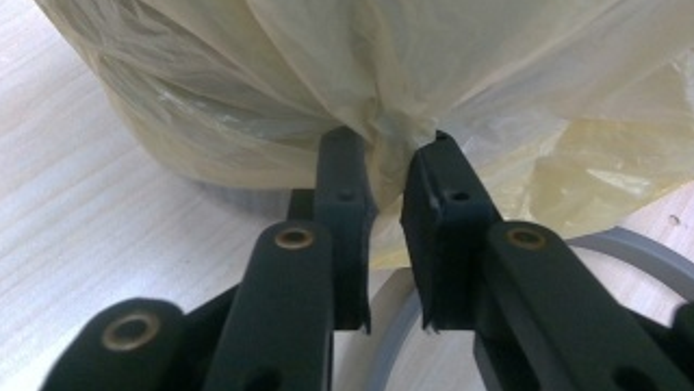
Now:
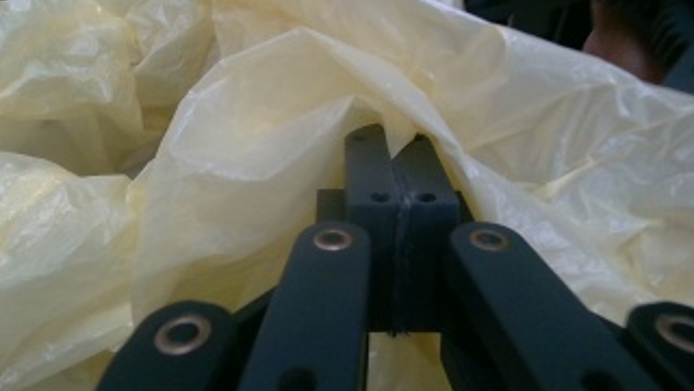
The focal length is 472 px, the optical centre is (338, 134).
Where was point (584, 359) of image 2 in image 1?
on the gripper
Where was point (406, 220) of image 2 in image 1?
moved
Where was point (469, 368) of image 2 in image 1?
on the gripper
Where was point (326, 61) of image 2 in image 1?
out of view
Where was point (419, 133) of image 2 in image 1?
moved
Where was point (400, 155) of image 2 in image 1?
moved
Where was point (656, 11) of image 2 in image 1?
out of view
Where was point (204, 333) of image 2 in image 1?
on the gripper
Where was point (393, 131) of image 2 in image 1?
moved
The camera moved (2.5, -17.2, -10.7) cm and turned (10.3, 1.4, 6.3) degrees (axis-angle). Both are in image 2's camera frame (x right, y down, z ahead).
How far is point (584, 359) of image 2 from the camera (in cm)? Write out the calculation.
In image 1: it moves with the camera, so can't triangulate
Depth by eye ~ 5.0 cm
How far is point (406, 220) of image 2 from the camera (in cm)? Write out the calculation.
In image 1: it moved, so can't triangulate
Depth by eye ~ 8.1 cm
